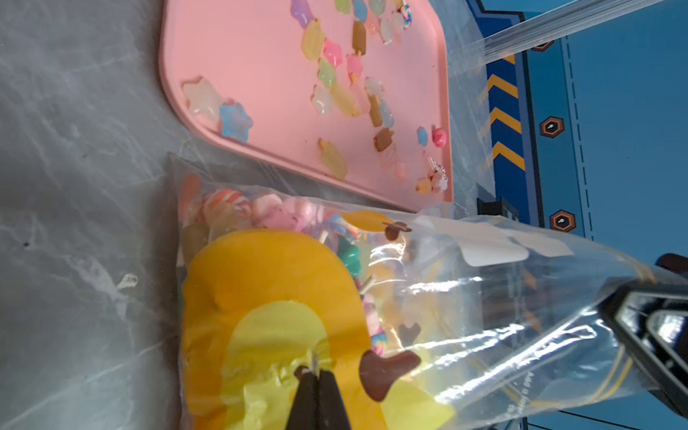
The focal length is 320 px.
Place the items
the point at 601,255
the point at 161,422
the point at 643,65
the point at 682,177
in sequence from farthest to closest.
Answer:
the point at 643,65 → the point at 682,177 → the point at 601,255 → the point at 161,422

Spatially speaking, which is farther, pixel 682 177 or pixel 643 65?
pixel 643 65

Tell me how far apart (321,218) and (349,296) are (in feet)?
0.120

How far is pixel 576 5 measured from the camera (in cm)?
70.1

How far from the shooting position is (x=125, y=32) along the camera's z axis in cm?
13.4

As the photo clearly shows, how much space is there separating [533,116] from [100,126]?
0.843 meters

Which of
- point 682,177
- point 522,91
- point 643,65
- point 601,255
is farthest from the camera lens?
point 522,91

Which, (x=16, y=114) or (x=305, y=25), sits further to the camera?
(x=305, y=25)

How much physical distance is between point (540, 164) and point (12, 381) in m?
0.850

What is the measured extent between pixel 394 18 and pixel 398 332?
334mm

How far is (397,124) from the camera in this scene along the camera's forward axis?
0.344 m

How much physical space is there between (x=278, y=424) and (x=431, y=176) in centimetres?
34.4

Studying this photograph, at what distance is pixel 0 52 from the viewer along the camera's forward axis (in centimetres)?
10.1

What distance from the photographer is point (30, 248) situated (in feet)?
0.343

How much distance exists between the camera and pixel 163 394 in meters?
0.137

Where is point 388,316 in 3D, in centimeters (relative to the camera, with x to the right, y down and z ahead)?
(1.8, 4.0, 13.8)

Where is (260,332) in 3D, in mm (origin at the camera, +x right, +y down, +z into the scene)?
(-30, 39, 112)

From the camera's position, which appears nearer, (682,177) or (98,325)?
(98,325)

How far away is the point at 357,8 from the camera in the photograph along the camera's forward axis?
0.294 metres

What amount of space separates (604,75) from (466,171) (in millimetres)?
405

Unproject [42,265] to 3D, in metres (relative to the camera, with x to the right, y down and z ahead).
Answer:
(-0.109, 0.017, 0.107)

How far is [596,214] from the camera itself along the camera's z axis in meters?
0.673

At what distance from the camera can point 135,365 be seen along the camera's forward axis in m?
0.129
